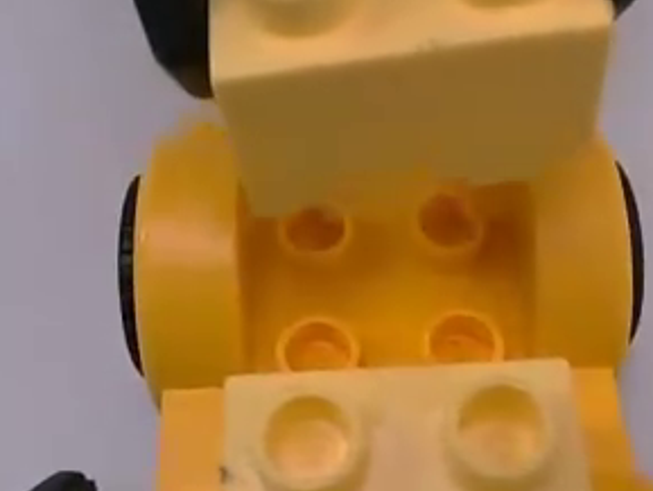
how far away is the surface at (446, 1) from the camera in this shot
Reply in plain English. -> From where the picture was taken, the surface at (446, 1) is about 7.0 centimeters away.
Estimate the distance from the camera to the surface at (401, 474). Reply in plain English. -> In camera coordinates, the surface at (401, 474) has a depth of 7.7 centimeters.
Find the distance between the surface at (624, 336) and the camera. Reply in plain English. -> The camera sees the surface at (624, 336) at a depth of 10.0 centimeters.
How far is the surface at (538, 1) from me, looking through this camera? Reply in plain English. -> The photo places the surface at (538, 1) at a depth of 6.9 centimeters.
How far from the camera would you say the surface at (523, 349) is? Reply in plain English. -> Relative to the camera, the surface at (523, 349) sits at a depth of 10.0 centimeters.
